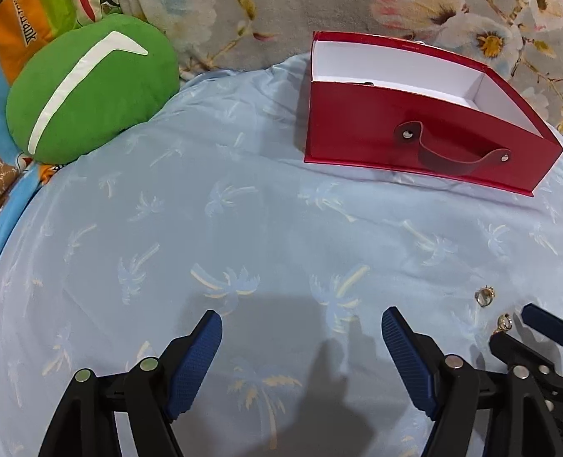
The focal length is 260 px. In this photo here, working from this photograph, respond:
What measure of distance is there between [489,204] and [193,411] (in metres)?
0.324

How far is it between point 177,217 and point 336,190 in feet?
0.473

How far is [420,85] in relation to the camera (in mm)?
362

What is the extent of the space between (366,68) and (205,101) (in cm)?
27.2

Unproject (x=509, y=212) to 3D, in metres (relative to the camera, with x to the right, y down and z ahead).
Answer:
(0.257, -0.023, 0.205)

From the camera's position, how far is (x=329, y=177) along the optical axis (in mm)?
236

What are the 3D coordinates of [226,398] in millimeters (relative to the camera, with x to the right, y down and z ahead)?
(-34, 97, 121)

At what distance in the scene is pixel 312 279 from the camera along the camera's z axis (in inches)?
6.73

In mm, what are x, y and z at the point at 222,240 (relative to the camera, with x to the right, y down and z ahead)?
(-46, 9, 197)

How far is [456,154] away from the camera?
0.216 m

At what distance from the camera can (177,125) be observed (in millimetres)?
331

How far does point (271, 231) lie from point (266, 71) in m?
0.339

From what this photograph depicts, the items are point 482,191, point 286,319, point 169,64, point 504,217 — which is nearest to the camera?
point 286,319

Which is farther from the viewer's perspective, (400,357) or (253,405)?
(253,405)

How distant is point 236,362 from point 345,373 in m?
0.065

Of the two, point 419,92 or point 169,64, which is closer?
point 419,92

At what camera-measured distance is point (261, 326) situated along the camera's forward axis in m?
0.151

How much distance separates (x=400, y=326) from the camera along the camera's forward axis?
9.0cm

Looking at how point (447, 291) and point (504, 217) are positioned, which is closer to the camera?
point (447, 291)

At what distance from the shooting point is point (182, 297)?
0.544 feet

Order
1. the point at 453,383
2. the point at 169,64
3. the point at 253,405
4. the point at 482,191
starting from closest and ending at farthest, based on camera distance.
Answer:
the point at 453,383 < the point at 253,405 < the point at 482,191 < the point at 169,64

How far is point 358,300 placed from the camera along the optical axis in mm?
158

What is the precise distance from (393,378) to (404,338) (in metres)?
0.063
